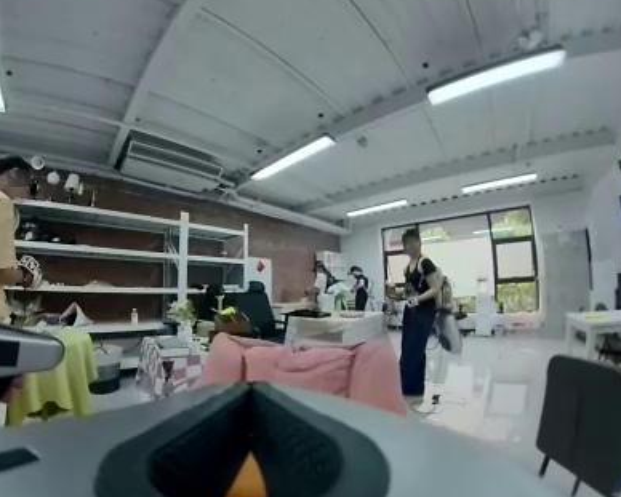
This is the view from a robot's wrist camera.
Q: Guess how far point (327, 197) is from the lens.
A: Estimated at 488 cm.
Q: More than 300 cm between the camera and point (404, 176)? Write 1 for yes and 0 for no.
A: 1
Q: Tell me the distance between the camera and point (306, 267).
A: That's 532 cm.
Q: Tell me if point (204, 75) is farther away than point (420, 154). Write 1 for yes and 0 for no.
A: 0
